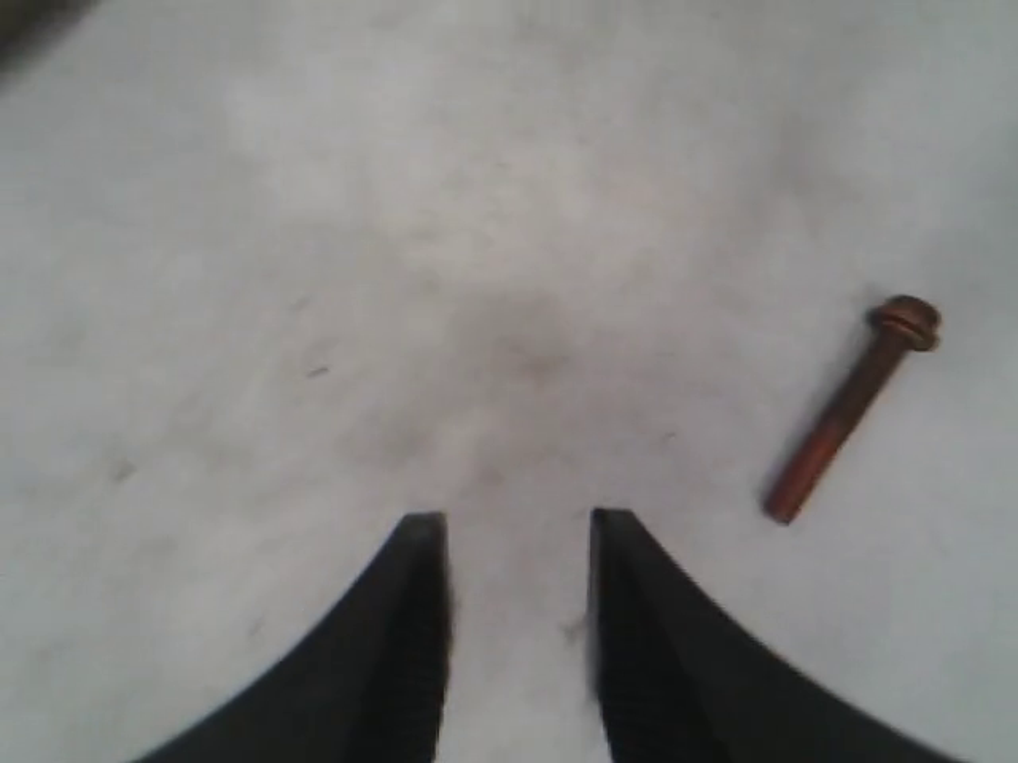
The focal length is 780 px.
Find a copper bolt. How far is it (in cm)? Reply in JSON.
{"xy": [851, 410], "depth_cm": 23.6}
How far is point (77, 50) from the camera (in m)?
0.21
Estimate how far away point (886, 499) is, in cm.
24.1
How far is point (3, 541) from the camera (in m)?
0.19
